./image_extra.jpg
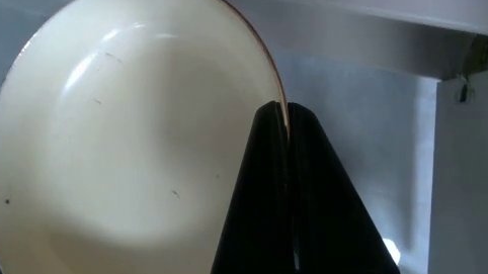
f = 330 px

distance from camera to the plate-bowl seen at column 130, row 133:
0.176 metres
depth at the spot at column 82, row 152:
0.178 metres
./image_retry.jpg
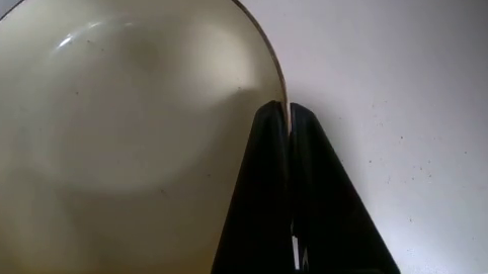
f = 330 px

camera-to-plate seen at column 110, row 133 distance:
0.172 metres
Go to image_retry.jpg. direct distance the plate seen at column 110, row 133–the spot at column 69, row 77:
0.038 metres
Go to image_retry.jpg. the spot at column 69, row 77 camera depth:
0.175 metres
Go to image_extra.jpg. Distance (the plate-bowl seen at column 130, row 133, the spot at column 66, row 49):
0.055 metres
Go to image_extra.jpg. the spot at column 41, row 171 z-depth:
0.175 metres
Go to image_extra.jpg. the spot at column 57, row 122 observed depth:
0.179 metres
